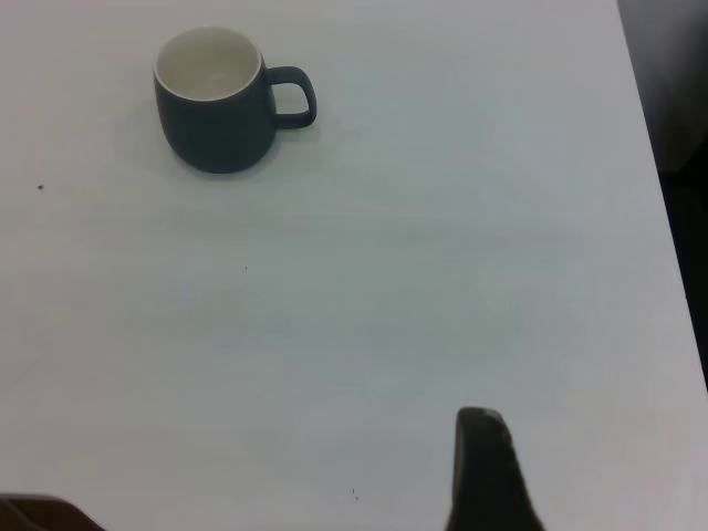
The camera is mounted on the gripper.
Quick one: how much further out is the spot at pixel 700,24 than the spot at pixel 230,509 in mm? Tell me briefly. Close to 350 mm.
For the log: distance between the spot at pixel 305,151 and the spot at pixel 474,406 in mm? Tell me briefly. approx 253 mm
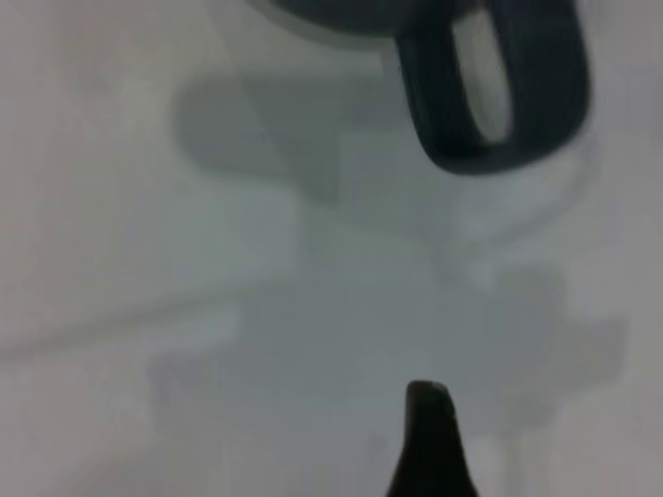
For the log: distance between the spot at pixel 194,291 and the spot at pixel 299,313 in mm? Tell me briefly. approx 33 mm
